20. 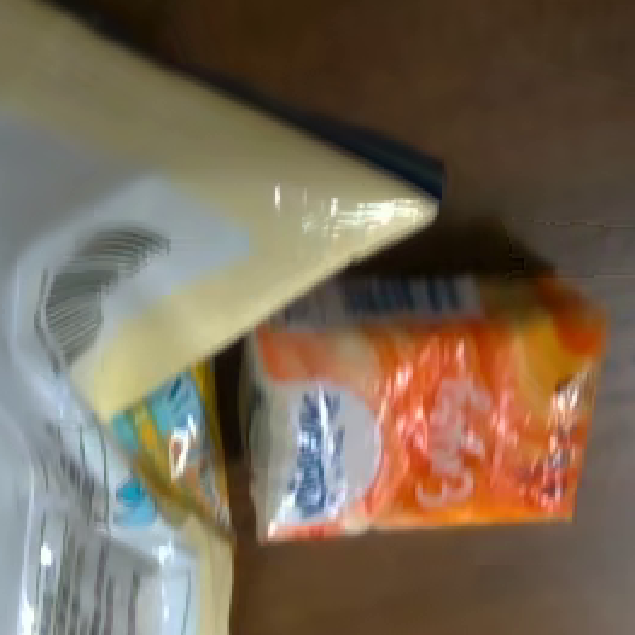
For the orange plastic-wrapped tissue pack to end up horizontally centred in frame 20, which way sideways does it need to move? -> Left.
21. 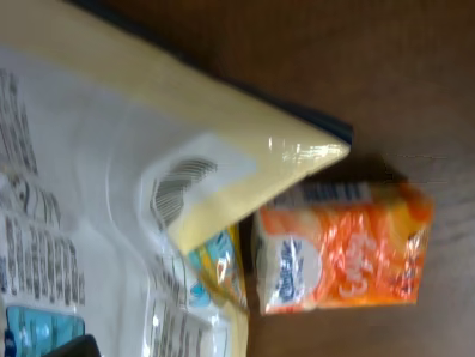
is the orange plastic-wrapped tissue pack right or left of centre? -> Right.
